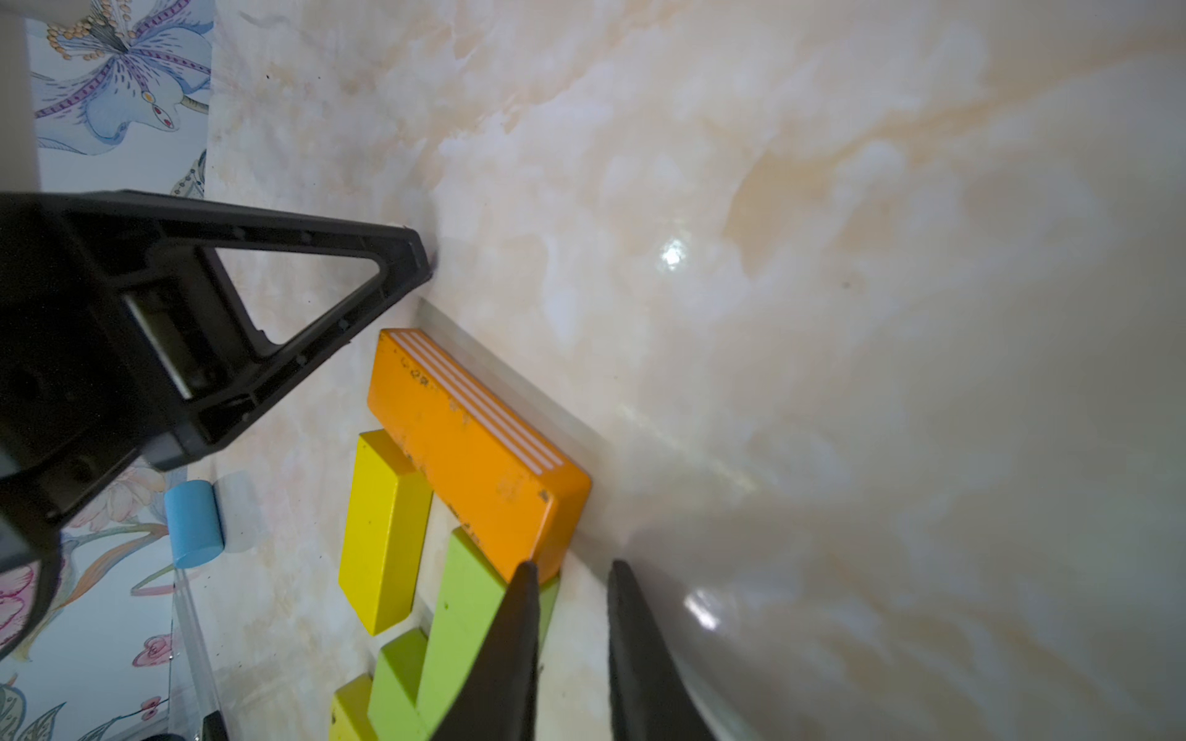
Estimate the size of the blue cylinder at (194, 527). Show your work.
Actual size ≈ 6.2 cm
Endpoints: (186, 482), (201, 564)
Apparent size = √((201 − 186)² + (564 − 482)²) = 83 px
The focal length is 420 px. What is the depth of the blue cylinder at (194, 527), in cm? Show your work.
Depth = focal length × actual size / apparent size = 420 × 6.2 / 83 = 31.4 cm
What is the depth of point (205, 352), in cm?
10.5
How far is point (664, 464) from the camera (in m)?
0.090
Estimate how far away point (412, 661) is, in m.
0.137
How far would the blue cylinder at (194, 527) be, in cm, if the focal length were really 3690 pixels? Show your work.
Depth = focal length × actual size / apparent size = 3690 × 6.2 / 83 = 275.6 cm
